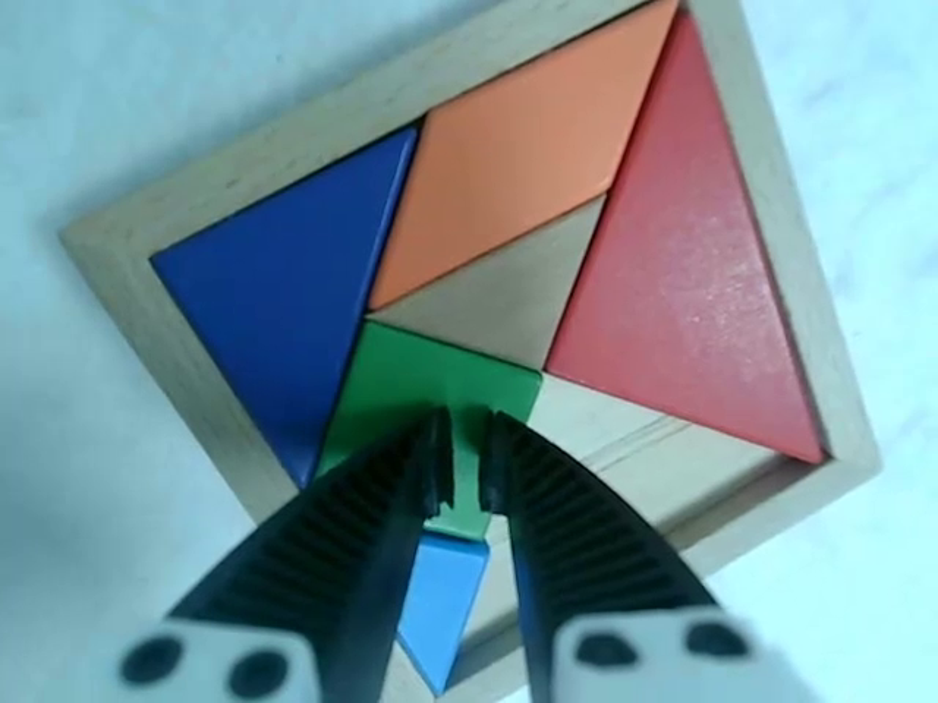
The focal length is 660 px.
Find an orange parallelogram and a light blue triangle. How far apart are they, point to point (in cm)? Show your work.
Orange parallelogram: at (528, 139), depth: about 11.6 cm
Light blue triangle: at (440, 593), depth: about 13.1 cm
Difference in the image plane: about 8.7 cm
Depth difference = 13.1 - 11.6 = 1.5 cm
Total distance = sqrt(difference in the image plane^2 + depth difference^2) = sqrt(8.7^2 + 1.5^2) = 8.8 cm
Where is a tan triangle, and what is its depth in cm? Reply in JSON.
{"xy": [499, 300], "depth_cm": 12.1}
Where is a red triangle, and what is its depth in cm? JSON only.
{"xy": [689, 293], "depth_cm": 13.0}
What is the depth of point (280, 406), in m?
0.117
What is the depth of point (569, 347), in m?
0.126
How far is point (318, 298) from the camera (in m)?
0.114
